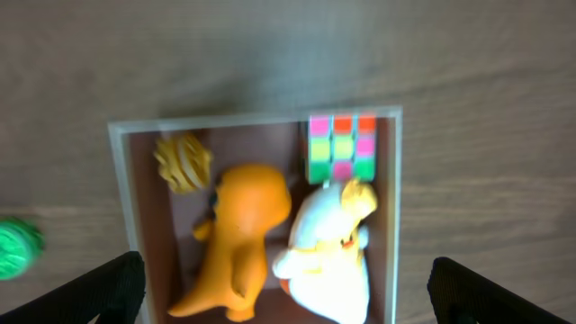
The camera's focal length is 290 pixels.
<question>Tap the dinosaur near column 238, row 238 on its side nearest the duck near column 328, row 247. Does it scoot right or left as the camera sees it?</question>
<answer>left</answer>
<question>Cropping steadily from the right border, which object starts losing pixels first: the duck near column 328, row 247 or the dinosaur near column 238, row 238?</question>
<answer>the duck</answer>
